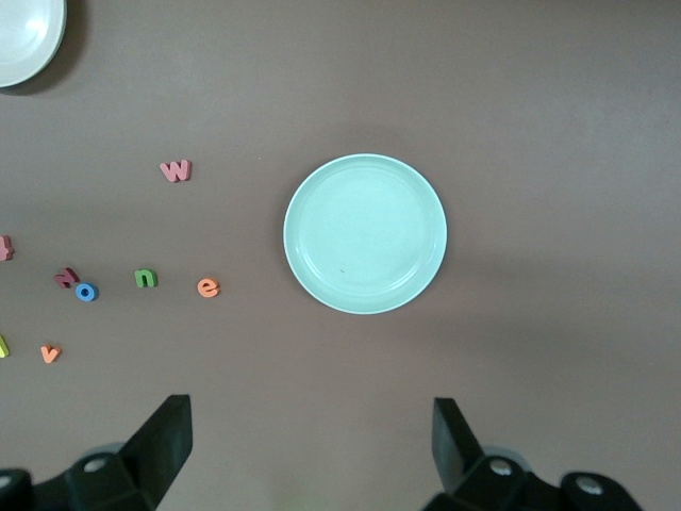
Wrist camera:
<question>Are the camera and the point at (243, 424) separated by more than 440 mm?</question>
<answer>yep</answer>
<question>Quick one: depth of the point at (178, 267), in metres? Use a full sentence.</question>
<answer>The range from the camera to the point at (178, 267) is 0.545 m.</answer>
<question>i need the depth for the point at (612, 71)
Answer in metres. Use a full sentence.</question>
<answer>In camera coordinates, the point at (612, 71) has a depth of 0.472 m.</answer>
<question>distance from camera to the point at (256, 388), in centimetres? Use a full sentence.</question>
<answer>The range from the camera to the point at (256, 388) is 58.6 cm.</answer>
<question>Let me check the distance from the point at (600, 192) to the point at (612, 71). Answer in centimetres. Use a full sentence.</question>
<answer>The Euclidean distance from the point at (600, 192) to the point at (612, 71) measures 13.8 cm.</answer>
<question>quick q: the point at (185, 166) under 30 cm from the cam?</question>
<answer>nope</answer>
